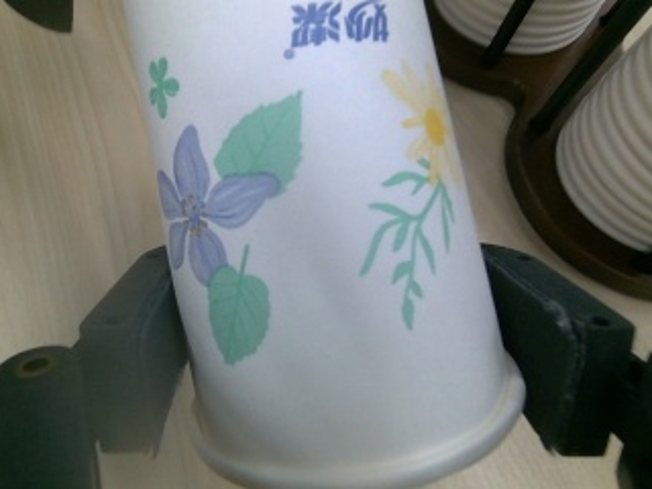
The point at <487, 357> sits six centimetres from the camera.
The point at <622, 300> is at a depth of seventeen centimetres.
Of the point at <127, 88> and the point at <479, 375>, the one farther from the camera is the point at <127, 88>.
